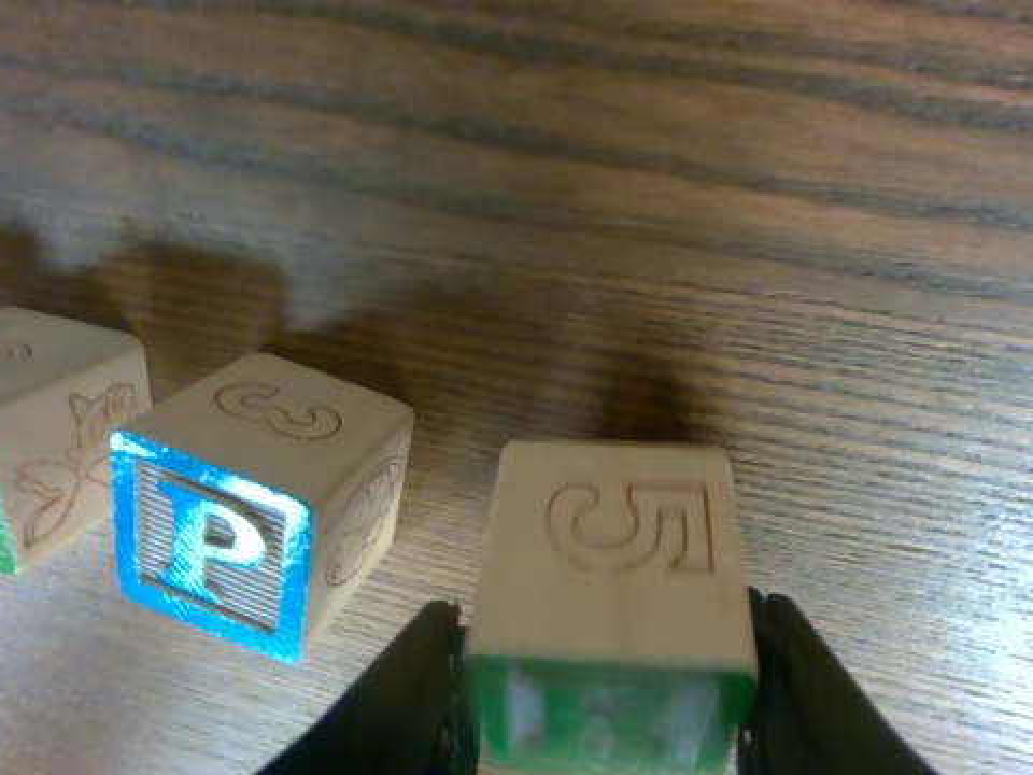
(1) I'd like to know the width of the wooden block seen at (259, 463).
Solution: 4.2 cm wide.
